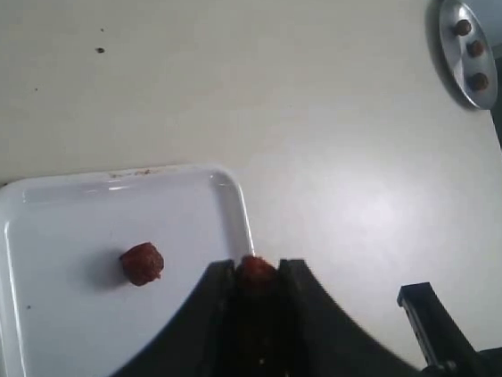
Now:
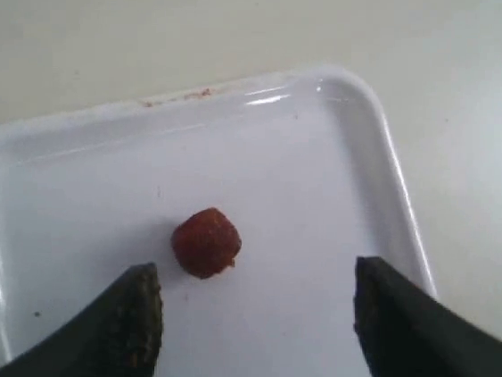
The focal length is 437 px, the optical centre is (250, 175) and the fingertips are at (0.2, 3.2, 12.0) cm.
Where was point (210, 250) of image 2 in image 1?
[150, 266]
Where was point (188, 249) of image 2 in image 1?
[137, 265]
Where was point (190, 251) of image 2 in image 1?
[138, 266]
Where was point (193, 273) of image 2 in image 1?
[133, 282]
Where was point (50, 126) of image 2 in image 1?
[52, 184]
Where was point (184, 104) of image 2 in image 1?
[134, 178]
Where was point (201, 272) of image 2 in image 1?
[140, 281]
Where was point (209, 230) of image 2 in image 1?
[150, 255]
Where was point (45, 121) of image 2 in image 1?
[49, 180]
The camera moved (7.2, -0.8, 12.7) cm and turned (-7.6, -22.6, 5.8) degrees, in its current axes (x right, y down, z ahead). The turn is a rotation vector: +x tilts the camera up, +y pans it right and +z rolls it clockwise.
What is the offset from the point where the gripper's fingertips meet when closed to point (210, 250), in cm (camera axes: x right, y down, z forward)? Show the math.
Match in image 1: (150, 266)
Lens distortion: small
With the camera's turn undone = (150, 266) rotated by (7.6, 22.6, -5.8) degrees = (332, 206)
Shift in x = 332 - 210 = 122 px
Pixels from centre = 332 - 250 = 82 px
Depth = (focal length * move right - pixels from centre * move ahead) / shift = (437 * 7.2 - 82 * 12.7) / 122 = (3146.4 - 1041.4) / 122 = 2105 / 122 = 17.3 cm
Right of the camera = (x - centre x) * depth / focal length = (210 - 250) * 17.3 / 437 = -1.6 cm
Down from the camera = (y - centre y) * depth / focal length = (250 - 175) * 17.3 / 437 = 3.0 cm
From the fingertips = (right, down, depth) - fingertips = (-1.6, 3.0, 17.3) - (0.2, 3.2, 12.0) = (-1.8, -0.2, 5.3) cm
Between the fingers? no
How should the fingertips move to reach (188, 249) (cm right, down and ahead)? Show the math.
Match in image 1: (137, 265)
Lens distortion: small
With the camera's turn undone = (137, 265) rotated by (7.6, 22.6, -5.8) degrees = (319, 206)
Shift in x = 319 - 188 = 131 px
Pixels from centre = 319 - 250 = 69 px
Depth = (focal length * move right - pixels from centre * move ahead) / shift = (437 * 7.2 - 69 * 12.7) / 131 = (3146.4 - 876.3) / 131 = 2270.1 / 131 = 17.3 cm
Right of the camera = (x - centre x) * depth / focal length = (188 - 250) * 17.3 / 437 = -2.5 cm
Down from the camera = (y - centre y) * depth / focal length = (249 - 175) * 17.3 / 437 = 2.9 cm
From the fingertips = (right, down, depth) - fingertips = (-2.5, 2.9, 17.3) - (0.2, 3.2, 12.0) = (-2.7, -0.3, 5.3) cm
Between the fingers? no
